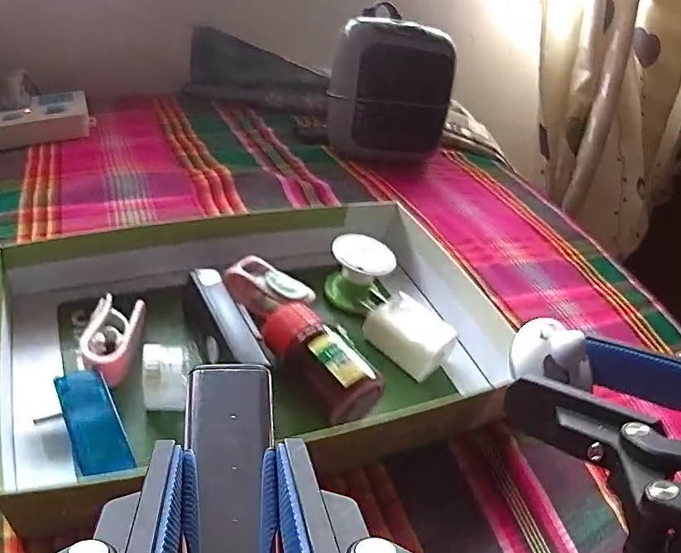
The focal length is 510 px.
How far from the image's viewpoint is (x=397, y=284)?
0.32 metres

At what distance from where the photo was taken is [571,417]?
137 mm

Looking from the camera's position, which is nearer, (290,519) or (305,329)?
(290,519)

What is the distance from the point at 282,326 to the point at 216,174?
198 mm

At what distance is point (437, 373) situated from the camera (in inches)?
10.48

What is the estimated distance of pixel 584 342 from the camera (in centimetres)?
16.9

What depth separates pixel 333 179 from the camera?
0.43 m

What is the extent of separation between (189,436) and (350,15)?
1.929ft

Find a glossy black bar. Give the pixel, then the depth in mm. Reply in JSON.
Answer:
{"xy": [228, 465], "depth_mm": 113}

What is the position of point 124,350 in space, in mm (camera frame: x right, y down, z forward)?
(-93, 32, 206)

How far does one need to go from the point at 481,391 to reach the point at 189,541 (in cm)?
15.0

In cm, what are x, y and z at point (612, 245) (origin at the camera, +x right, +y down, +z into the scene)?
(39.7, -5.2, 66.2)

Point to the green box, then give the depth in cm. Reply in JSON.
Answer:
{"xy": [27, 340], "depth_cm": 21.6}

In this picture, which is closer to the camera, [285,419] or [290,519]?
[290,519]

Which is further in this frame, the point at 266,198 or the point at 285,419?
the point at 266,198

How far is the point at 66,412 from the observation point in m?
0.17

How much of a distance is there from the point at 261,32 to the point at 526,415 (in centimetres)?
52.9

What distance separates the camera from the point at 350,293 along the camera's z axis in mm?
287

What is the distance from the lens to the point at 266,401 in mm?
127
